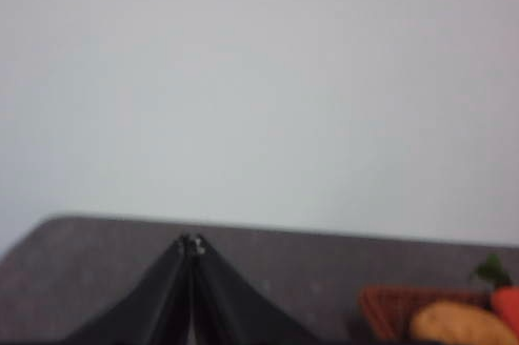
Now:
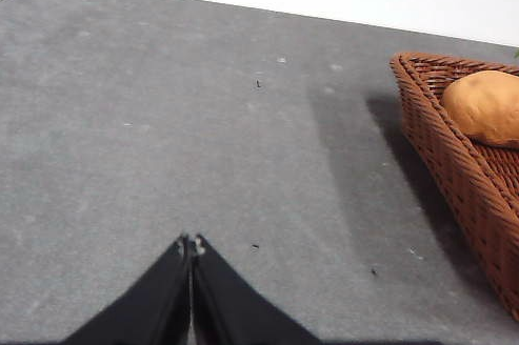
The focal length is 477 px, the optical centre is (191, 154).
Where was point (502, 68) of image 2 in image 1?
[457, 297]
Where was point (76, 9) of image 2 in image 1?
[81, 249]
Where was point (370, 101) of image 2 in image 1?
[350, 328]
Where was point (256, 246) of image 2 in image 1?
out of view
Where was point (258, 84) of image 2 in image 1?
hidden
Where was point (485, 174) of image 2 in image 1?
out of view
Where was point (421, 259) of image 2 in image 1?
out of view
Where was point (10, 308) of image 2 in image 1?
out of view
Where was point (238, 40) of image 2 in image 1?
hidden
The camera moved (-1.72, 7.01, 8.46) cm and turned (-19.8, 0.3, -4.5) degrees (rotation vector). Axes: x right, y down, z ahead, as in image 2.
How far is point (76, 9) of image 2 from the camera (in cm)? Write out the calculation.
Same point in image 1: (81, 249)
Lens distortion: small
Corrected for the turn = (81, 249) rotated by (19.8, -0.3, 4.5) degrees = (78, 74)
Shift in y = 74 - 9 = 65 px
Pixels from centre = 74 - 154 = -80 px
Depth = (focal length * move down - pixels from centre * move ahead) / shift = (477 * 7.01 - (-80) * 8.46) / 65 = (3343.77 - (-676.8)) / 65 = 4020.57 / 65 = 61.9 cm
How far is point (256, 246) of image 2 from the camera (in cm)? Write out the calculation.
Same point in image 1: out of view, so can't triangulate
Depth by eye ≈ 30.1 cm
